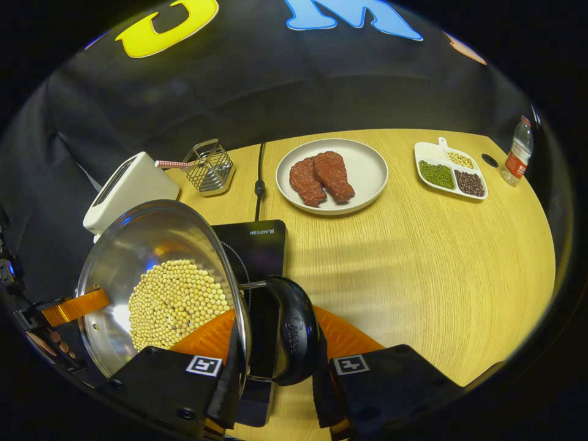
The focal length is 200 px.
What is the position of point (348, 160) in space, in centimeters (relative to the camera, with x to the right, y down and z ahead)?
(11.4, -14.1, 37.9)

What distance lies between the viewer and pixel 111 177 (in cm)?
31.4

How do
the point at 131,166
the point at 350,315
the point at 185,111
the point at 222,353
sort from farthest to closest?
the point at 185,111, the point at 131,166, the point at 350,315, the point at 222,353

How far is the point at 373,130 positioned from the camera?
448 mm

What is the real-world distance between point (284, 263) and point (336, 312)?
0.336ft

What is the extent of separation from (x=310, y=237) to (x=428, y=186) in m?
0.250

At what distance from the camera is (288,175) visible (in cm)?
36.9

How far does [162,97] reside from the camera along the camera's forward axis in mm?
346

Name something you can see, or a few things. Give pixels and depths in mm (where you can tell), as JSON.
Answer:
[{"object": "pot", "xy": [150, 242], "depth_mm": 195}, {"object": "bottle", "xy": [515, 150]}, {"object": "cable", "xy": [260, 182]}, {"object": "cooktop", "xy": [261, 245], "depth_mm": 238}]

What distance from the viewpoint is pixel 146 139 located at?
439 mm

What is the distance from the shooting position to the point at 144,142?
1.453 ft

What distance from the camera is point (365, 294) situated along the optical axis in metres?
0.229

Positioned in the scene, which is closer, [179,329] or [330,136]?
[179,329]

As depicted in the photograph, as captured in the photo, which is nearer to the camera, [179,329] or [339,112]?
[179,329]

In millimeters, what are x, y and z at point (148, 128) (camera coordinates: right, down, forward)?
(-435, -327, 417)

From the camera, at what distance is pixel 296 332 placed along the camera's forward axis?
3.54 inches

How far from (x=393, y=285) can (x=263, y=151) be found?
44.7 cm

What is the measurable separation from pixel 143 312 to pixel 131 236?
111 millimetres
